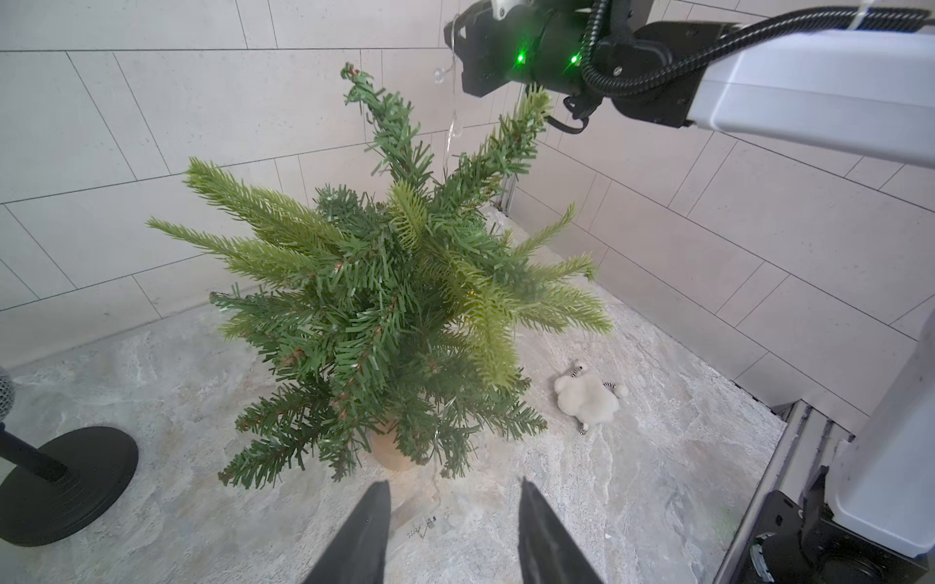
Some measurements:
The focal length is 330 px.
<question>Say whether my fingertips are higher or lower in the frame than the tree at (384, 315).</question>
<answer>lower</answer>
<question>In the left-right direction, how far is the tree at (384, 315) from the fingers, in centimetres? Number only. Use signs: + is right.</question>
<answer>-4.3</answer>
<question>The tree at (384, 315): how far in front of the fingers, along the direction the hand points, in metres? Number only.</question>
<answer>0.114</answer>
